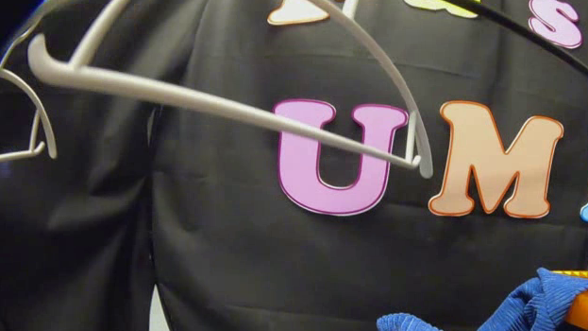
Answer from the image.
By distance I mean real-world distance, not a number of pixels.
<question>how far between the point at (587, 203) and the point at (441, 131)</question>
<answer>around 39.6 cm</answer>
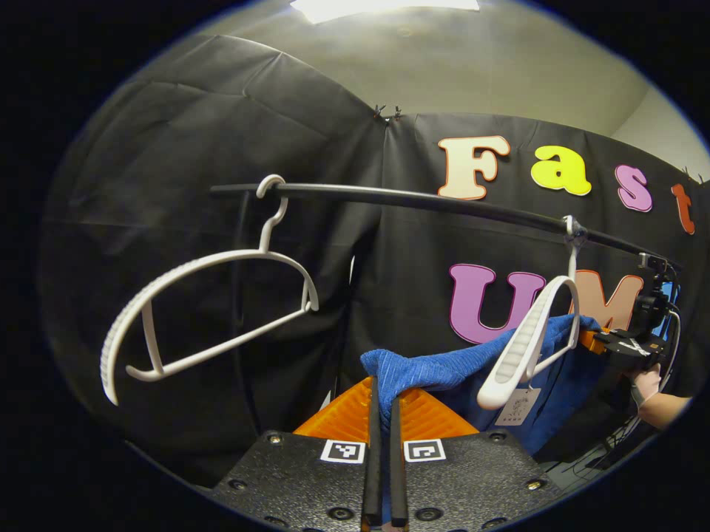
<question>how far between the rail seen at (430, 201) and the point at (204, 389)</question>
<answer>around 63.1 cm</answer>
